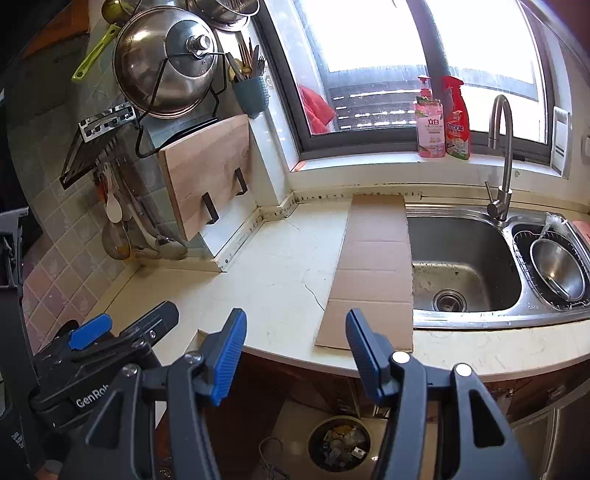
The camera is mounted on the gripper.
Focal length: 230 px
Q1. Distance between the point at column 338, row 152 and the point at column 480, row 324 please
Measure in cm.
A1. Approx. 70.4 centimeters.

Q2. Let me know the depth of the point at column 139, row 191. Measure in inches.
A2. Approx. 19.0 inches.

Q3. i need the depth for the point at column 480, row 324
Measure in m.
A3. Approx. 0.285 meters.

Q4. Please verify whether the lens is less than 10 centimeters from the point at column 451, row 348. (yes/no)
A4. No.

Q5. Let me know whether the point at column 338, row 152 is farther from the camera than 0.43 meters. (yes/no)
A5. Yes.

